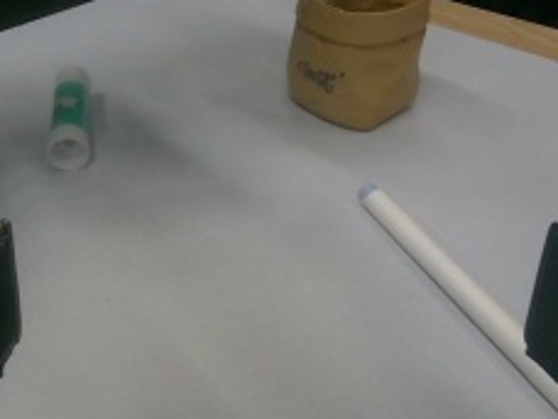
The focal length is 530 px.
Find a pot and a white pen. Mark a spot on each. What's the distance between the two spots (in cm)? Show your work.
Pot: pixel (358, 40), depth: about 29.5 cm
White pen: pixel (471, 297), depth: about 22.2 cm
Gap across the image: about 13.4 cm
Depth gap = 29.5 - 22.2 = 7.3 cm
Distance = sqrt(gap across the image^2 + depth gap^2) = sqrt(13.4^2 + 7.3^2) = 15.3 cm
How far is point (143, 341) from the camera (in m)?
0.23
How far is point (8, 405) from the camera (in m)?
0.21
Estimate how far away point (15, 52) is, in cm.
47.7
